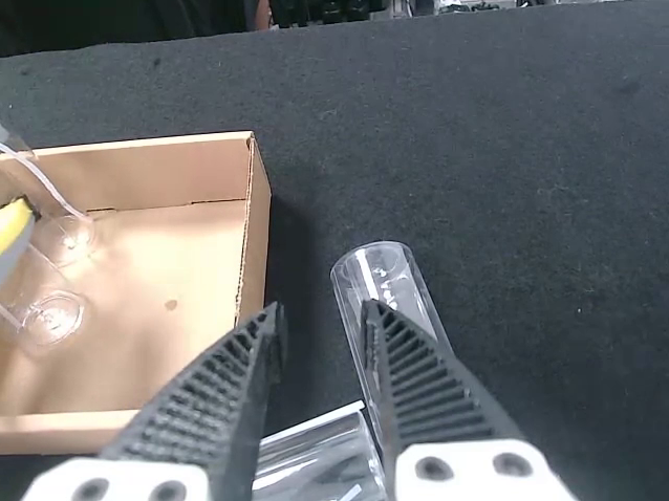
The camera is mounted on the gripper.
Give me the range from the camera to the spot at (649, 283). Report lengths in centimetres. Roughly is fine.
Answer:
24 cm
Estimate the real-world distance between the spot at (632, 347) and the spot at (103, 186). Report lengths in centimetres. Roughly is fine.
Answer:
31 cm
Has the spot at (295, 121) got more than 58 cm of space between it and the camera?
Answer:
Nope
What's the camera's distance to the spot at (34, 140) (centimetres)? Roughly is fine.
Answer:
37 cm
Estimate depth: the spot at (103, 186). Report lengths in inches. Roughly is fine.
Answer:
12 in
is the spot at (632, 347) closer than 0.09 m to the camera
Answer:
Nope
